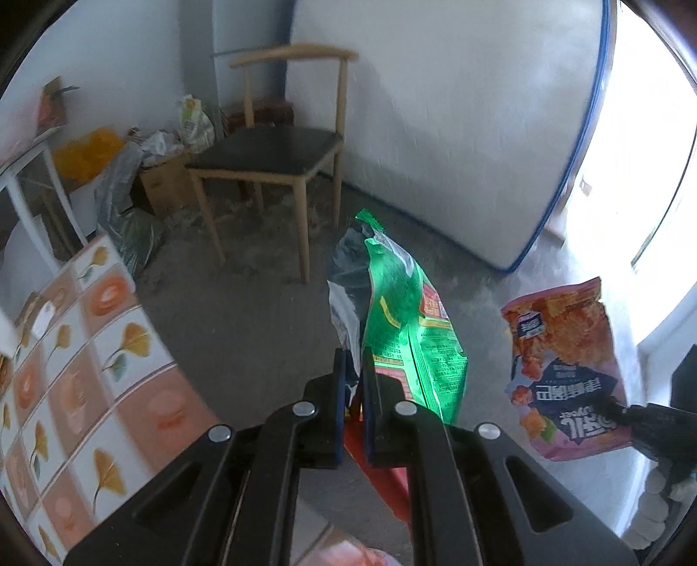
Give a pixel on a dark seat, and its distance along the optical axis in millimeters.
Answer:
(270, 148), 631 millimeters

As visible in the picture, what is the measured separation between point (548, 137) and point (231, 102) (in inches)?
58.75

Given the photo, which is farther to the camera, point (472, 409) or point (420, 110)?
point (420, 110)

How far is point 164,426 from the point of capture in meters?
0.15

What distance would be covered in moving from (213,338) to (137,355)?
0.56 metres

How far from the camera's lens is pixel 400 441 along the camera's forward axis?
68 millimetres

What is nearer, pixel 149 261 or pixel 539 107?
pixel 539 107

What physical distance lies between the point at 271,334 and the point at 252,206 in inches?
26.93

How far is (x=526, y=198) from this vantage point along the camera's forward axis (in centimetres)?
72.9

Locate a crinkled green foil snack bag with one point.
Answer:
[410,331]

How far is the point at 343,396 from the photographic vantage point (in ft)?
0.28

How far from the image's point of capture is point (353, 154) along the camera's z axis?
1118 mm

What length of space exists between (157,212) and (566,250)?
2183 millimetres

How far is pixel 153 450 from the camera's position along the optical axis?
13.7 cm

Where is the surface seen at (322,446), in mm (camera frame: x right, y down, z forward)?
(-7, 43, 66)

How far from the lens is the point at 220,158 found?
1.972ft

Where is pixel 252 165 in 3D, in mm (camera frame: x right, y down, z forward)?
(-235, -312, 570)

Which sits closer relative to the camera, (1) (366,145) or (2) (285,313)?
(2) (285,313)

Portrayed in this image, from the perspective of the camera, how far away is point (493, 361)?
0.71 meters
